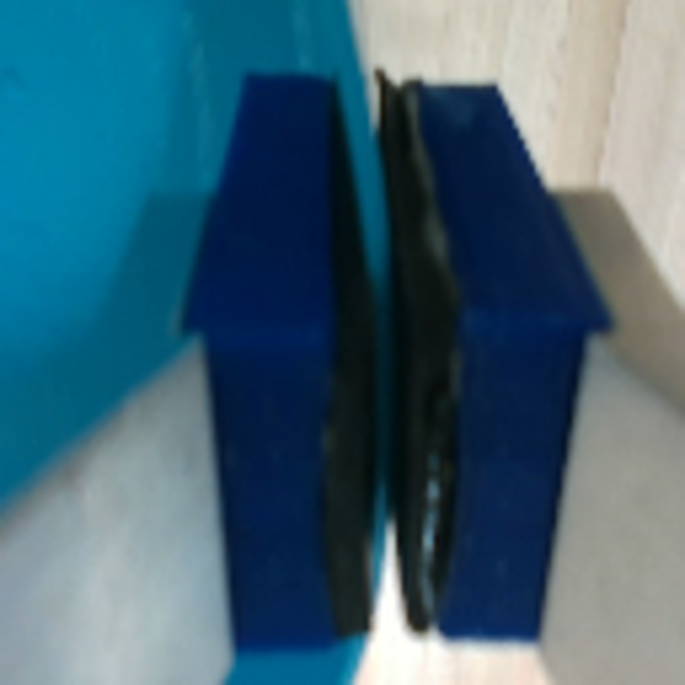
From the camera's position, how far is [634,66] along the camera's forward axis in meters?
0.362

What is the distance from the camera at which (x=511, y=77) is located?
356 mm

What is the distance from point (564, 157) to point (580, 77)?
0.106 feet

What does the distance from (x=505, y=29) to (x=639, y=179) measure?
4.06 inches

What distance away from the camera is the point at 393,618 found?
439 millimetres

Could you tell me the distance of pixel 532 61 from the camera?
355 millimetres

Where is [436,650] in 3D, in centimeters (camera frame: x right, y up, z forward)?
(6.3, -15.7, 45.0)

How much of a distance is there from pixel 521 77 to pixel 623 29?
57mm

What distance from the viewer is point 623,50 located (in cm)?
35.9

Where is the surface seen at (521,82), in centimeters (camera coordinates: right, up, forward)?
(9.6, 10.4, 35.7)

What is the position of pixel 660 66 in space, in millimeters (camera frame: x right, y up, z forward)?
(173, 112, 363)

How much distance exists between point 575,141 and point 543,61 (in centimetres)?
3.9

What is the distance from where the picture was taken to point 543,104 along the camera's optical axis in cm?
36.2

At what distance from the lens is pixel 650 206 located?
38.4 cm

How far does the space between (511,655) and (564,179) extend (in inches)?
9.68

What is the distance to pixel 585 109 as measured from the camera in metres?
0.365

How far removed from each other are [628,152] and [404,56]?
0.444ft

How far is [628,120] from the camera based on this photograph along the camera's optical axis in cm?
36.9
